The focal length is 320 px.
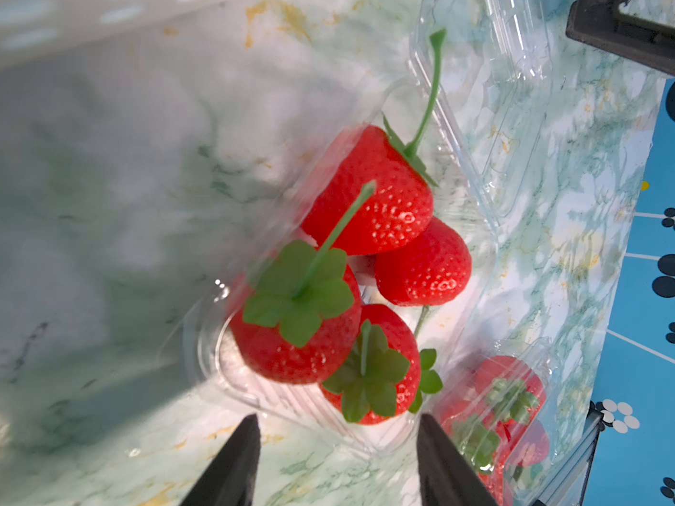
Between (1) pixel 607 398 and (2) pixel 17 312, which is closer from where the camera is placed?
(2) pixel 17 312

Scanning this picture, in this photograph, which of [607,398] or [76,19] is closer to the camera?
[76,19]

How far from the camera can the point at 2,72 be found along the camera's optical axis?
0.065 metres

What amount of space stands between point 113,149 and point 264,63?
4.9cm

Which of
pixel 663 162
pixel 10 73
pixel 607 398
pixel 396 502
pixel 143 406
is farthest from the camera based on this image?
pixel 607 398

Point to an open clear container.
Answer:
(306, 402)

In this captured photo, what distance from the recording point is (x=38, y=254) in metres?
0.075

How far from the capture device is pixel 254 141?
101 millimetres

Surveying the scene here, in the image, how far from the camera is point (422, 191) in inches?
4.25

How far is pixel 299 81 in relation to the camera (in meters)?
0.106

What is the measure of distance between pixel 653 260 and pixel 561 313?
10.78 inches

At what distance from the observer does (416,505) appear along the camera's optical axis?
21.5 centimetres

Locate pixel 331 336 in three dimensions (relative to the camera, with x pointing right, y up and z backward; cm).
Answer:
(-0.2, -2.3, -9.7)

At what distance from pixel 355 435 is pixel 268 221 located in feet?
0.374

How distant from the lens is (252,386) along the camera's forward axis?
12.0 centimetres

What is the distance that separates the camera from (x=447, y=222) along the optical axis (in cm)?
17.3

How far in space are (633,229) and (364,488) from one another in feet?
1.747

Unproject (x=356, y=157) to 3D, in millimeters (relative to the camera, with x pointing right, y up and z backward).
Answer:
(6, 28, -103)
